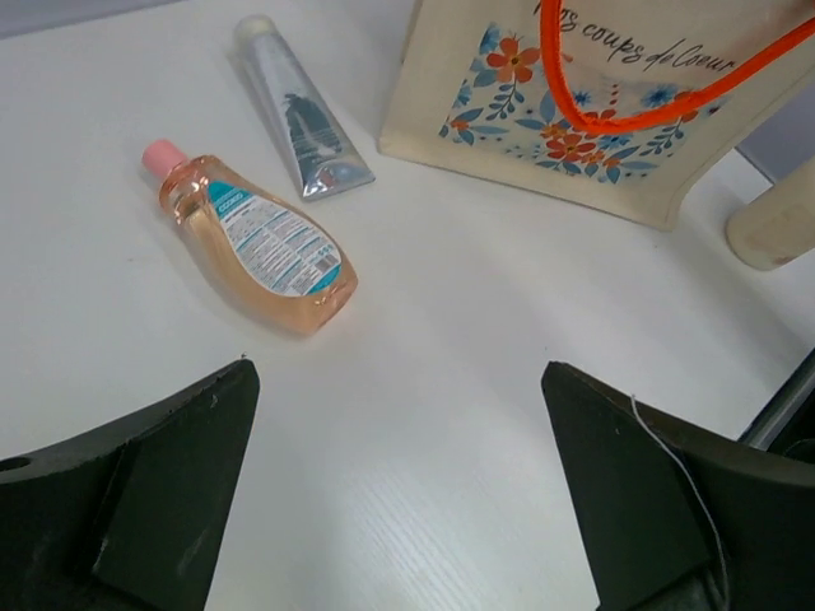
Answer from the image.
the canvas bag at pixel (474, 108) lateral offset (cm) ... 5.8 to the right
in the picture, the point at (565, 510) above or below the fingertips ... below
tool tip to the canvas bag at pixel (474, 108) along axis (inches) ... 13.6
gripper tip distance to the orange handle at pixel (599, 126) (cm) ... 35.5
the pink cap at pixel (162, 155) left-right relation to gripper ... left
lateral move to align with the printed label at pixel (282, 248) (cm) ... 9.5 to the left
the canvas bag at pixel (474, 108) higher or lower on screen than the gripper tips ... higher
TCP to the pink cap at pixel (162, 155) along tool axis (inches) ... 10.7
